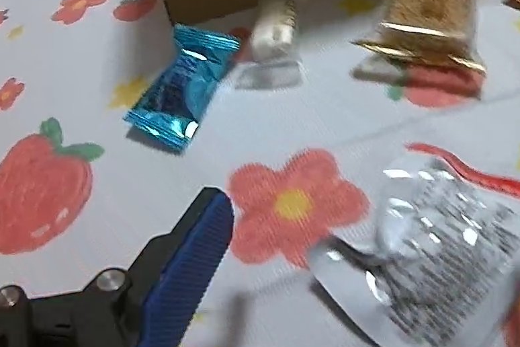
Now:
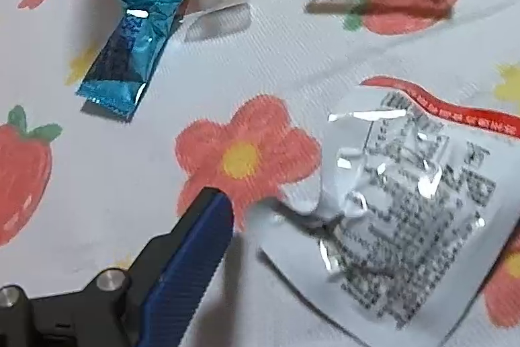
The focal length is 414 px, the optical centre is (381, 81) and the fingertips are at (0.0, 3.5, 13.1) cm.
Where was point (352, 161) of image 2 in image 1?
[401, 211]
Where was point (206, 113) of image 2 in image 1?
[259, 158]
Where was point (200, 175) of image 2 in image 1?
[254, 214]
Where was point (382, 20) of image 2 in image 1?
[420, 93]
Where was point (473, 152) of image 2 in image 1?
[501, 211]
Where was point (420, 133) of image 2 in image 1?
[459, 193]
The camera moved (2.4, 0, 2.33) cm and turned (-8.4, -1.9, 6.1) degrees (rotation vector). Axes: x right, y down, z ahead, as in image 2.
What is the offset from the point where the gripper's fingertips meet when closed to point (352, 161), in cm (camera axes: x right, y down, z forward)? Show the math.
Same point in image 1: (401, 211)
Lens distortion: small
Without the rotation = (401, 211) rotated by (8.4, 1.9, -6.1) degrees = (424, 144)
Shift in x = 424 - 352 = 72 px
Pixels from centre = 424 - 381 = 43 px
Depth = (focal length * move right - pixels from centre * move ahead) / shift = (414 * 2.4 - 43 * 2.33) / 72 = (993.6 - 100.19) / 72 = 893.41 / 72 = 12.4 cm
Right of the camera = (x - centre x) * depth / focal length = (352 - 381) * 12.4 / 414 = -0.9 cm
Down from the camera = (y - centre y) * depth / focal length = (161 - 81) * 12.4 / 414 = 2.4 cm
From the fingertips = (right, down, depth) - fingertips = (-0.9, 2.4, 12.4) - (0.0, 3.5, 13.1) = (-0.9, -1.1, -0.7) cm
Between the fingers? maybe
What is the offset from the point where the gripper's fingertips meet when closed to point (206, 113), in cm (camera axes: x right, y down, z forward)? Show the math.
Same point in image 1: (259, 158)
Lens distortion: too large to triangulate
Depth ~ 15.0 cm
Right of the camera ~ -6.8 cm
Down from the camera ~ 1.2 cm
From the fingertips = (right, down, depth) - fingertips = (-6.8, 1.2, 15.0) - (0.0, 3.5, 13.1) = (-6.8, -2.3, 1.9) cm
Between the fingers? no
